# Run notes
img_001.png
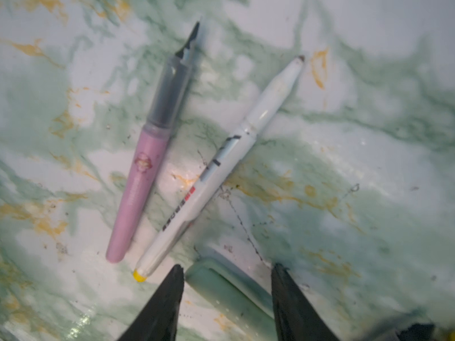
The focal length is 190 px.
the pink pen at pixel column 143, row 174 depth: 9 cm
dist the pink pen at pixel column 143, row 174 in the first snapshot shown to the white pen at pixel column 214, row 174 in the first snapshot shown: 3 cm
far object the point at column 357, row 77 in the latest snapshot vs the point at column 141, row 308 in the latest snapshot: The point at column 141, row 308 in the latest snapshot
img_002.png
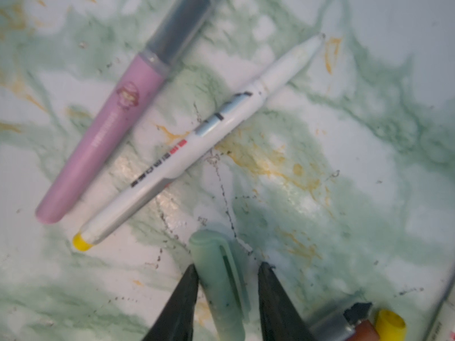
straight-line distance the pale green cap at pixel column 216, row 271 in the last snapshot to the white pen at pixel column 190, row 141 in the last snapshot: 6 cm
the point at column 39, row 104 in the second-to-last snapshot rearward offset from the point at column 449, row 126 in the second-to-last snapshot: 4 cm
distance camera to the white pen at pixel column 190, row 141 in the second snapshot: 7 cm
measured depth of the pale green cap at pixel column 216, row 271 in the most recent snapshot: 9 cm
